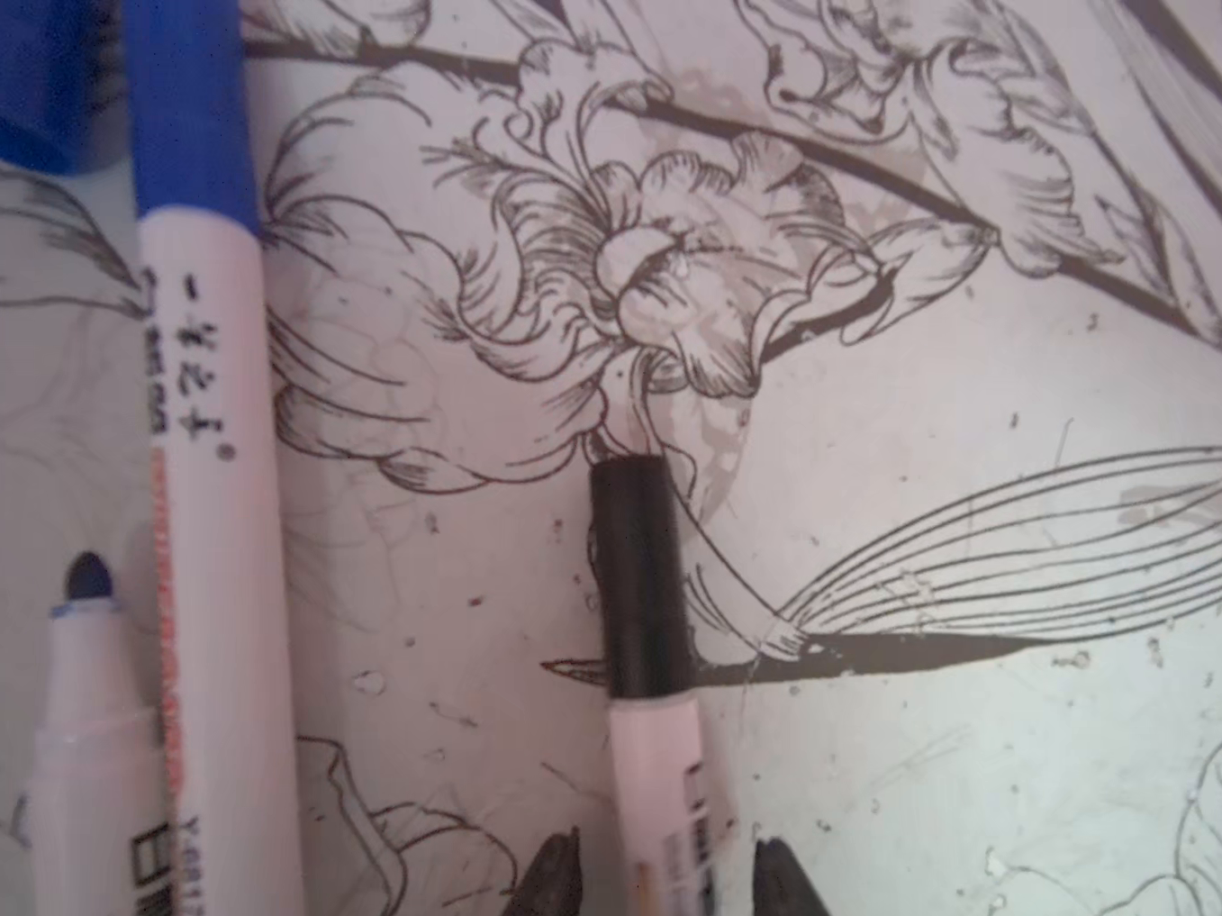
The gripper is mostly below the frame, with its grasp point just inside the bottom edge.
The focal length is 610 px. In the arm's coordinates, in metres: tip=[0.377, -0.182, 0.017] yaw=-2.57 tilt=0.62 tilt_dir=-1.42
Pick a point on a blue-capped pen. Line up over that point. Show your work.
Blue-capped pen: pixel (216, 560)
Where the gripper would land: (657, 879)
Error right in the picture ≈ -0.060 m
Error up in the picture ≈ 0.046 m
Picture right, in the arm's axes = (cos(yaw), sin(yaw)) = (cos(-2.57), sin(-2.57)) = (-0.841, -0.541)
Picture up, in the arm's axes = (-sin(yaw), cos(yaw)) = (0.541, -0.841)
Move = error right * picture right + error up * picture up = -0.060 * (-0.841, -0.541) + 0.046 * (0.541, -0.841) = (0.075, -0.006) m
Target = tip + move = (0.377, -0.182) + (0.075, -0.006) = (0.452, -0.188) m
Length of the move = sqrt(0.075^2 + (-0.006)^2) = 0.075 m
Lined up before the move (within 0.02 m)? 0.075 >= 0.02, so no
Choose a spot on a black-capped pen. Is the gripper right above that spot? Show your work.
Black-capped pen: pixel (656, 757)
Where the gripper would land: (657, 879)
Error right in the picture ≈ -0.001 m
Error up in the picture ≈ 0.019 m
Picture right, in the arm's axes = (cos(yaw), sin(yaw)) = (cos(-2.57), sin(-2.57)) = (-0.841, -0.541)
Picture up, in the arm's axes = (-sin(yaw), cos(yaw)) = (0.541, -0.841)
Move = error right * picture right + error up * picture up = -0.001 * (-0.841, -0.541) + 0.019 * (0.541, -0.841) = (0.011, -0.015) m
Target = tip + move = (0.377, -0.182) + (0.011, -0.015) = (0.388, -0.197) m
Length of the move = sqrt(0.011^2 + (-0.015)^2) = 0.019 m
Lined up (within 0.02 m)? 0.019 < 0.02, so yes
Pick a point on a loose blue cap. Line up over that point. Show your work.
Loose blue cap: pixel (6, 84)
Where the gripper would land: (657, 879)
Error right in the picture ≈ -0.084 m
Error up in the picture ≈ 0.100 m
Picture right, in the arm's axes = (cos(yaw), sin(yaw)) = (cos(-2.57), sin(-2.57)) = (-0.841, -0.541)
Picture up, in the arm's axes = (-sin(yaw), cos(yaw)) = (0.541, -0.841)
Move = error right * picture right + error up * picture up = -0.084 * (-0.841, -0.541) + 0.100 * (0.541, -0.841) = (0.125, -0.039) m
Target = tip + move = (0.377, -0.182) + (0.125, -0.039) = (0.502, -0.221) m
Length of the move = sqrt(0.125^2 + (-0.039)^2) = 0.131 m
Lined up before the move (within 0.02 m)? 0.131 >= 0.02, so no
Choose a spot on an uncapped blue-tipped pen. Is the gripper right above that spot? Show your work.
Uncapped blue-tipped pen: pixel (101, 823)
Where the gripper would land: (657, 879)
Error right in the picture ≈ -0.071 m
Error up in the picture ≈ 0.016 m
Picture right, in the arm's axes = (cos(yaw), sin(yaw)) = (cos(-2.57), sin(-2.57)) = (-0.841, -0.541)
Picture up, in the arm's axes = (-sin(yaw), cos(yaw)) = (0.541, -0.841)
Move = error right * picture right + error up * picture up = -0.071 * (-0.841, -0.541) + 0.016 * (0.541, -0.841) = (0.068, 0.025) m
Target = tip + move = (0.377, -0.182) + (0.068, 0.025) = (0.445, -0.157) m
Length of the move = sqrt(0.068^2 + 0.025^2) = 0.072 m
Lined up (within 0.02 m)? 0.072 >= 0.02, so no
